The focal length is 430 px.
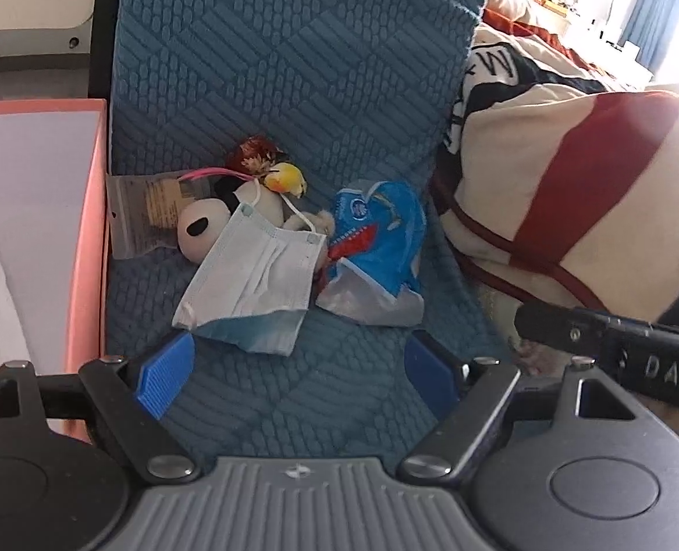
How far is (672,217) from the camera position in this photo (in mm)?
280

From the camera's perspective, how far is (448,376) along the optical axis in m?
0.113

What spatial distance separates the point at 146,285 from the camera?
0.352 m

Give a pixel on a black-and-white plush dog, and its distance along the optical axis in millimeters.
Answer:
[214,220], 361 millimeters

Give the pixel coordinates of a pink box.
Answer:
[95, 243]

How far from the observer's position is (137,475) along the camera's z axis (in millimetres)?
59

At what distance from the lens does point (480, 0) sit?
382mm

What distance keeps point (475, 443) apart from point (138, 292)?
1.103ft

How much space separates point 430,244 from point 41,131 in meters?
0.423

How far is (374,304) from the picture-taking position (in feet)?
1.220

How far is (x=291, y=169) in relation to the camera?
40.1 cm

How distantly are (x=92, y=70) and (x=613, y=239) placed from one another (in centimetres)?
47.6

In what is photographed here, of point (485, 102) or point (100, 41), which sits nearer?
point (100, 41)

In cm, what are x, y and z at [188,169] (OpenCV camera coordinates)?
(-15.1, -10.5, 40.9)

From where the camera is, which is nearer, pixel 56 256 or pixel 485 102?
pixel 56 256

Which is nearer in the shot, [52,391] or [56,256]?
[52,391]

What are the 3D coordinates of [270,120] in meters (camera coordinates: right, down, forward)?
(-0.066, -0.151, 0.403)

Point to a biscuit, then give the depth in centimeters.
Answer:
[144, 214], 38.0 centimeters

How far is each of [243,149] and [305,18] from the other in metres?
0.140

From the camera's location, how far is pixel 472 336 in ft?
1.374

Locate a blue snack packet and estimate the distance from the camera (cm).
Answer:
(377,249), 39.7 cm

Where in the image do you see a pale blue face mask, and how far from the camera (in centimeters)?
(252, 272), 37.4 centimeters
